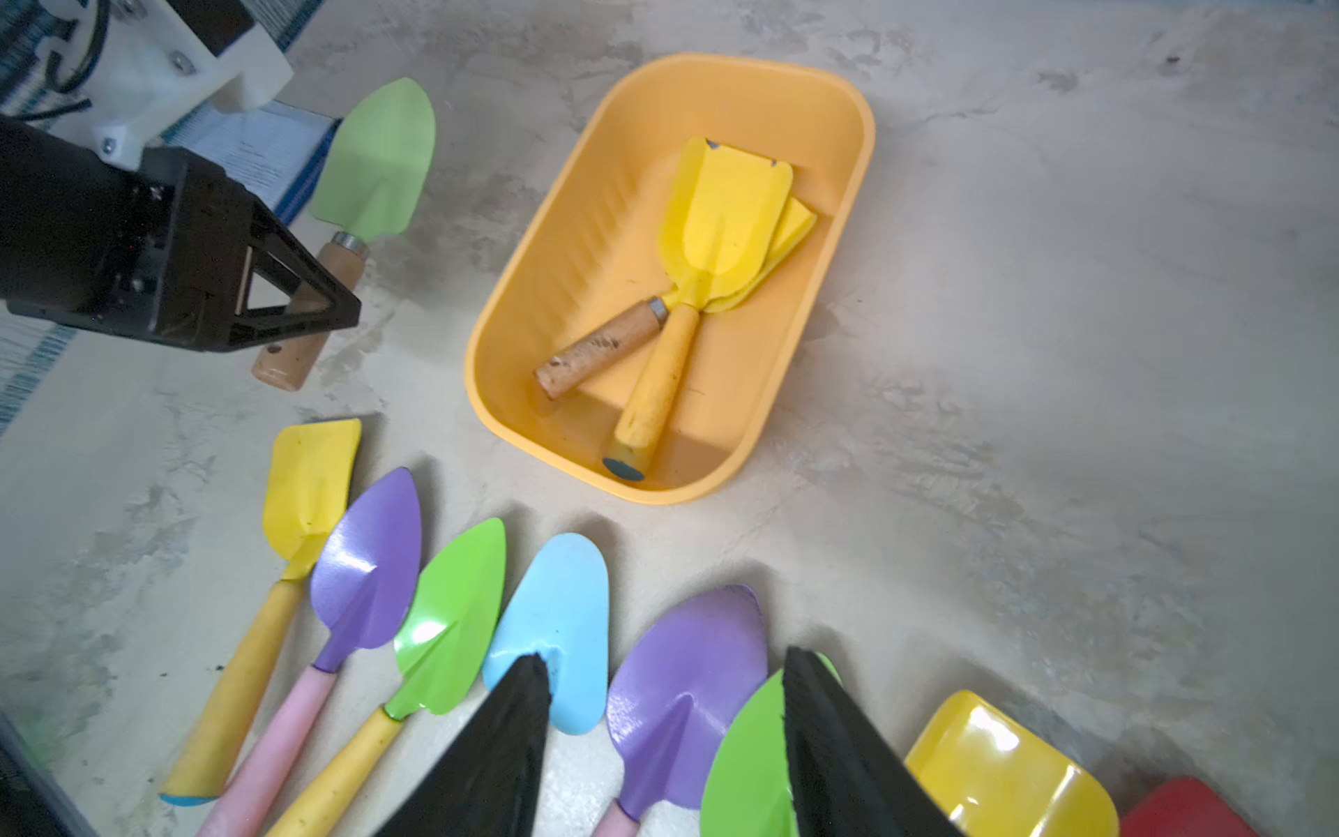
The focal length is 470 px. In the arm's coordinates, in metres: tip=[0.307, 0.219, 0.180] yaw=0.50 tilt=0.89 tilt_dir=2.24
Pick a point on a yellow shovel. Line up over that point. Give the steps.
Yellow shovel: pixel (732, 187)
Spot straight below the gripper: (723, 653)
Error right in the picture ≈ 0.019 m
Error up in the picture ≈ 0.250 m
Picture right, in the arm's axes = (cos(yaw), sin(yaw)) = (cos(0.50), sin(0.50)) = (0.878, 0.479)
Picture up, in the arm's axes = (-sin(yaw), cos(yaw)) = (-0.479, 0.878)
Move = error right × picture right + error up × picture up = 0.019 × (0.878, 0.479) + 0.250 × (-0.479, 0.878) = (-0.103, 0.229) m
New position = tip + move = (0.307, 0.219) + (-0.103, 0.229) = (0.204, 0.448) m
Length of the move = √((-0.103)² + 0.229²) = 0.251 m
Lined up to begin with (within 0.02 m)? 0.251 ≥ 0.02, so no
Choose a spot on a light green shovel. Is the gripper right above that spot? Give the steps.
Light green shovel: pixel (379, 161)
Spot straight below the gripper: (723, 653)
Error right in the picture ≈ -0.201 m
Error up in the picture ≈ 0.264 m
Picture right, in the arm's axes = (cos(yaw), sin(yaw)) = (cos(0.50), sin(0.50)) = (0.878, 0.479)
Picture up, in the arm's axes = (-sin(yaw), cos(yaw)) = (-0.479, 0.878)
Move = error right × picture right + error up × picture up = -0.201 × (0.878, 0.479) + 0.264 × (-0.479, 0.878) = (-0.303, 0.136) m
New position = tip + move = (0.307, 0.219) + (-0.303, 0.136) = (0.004, 0.355) m
Length of the move = √((-0.303)² + 0.136²) = 0.332 m
Lined up (within 0.02 m)? 0.332 ≥ 0.02, so no
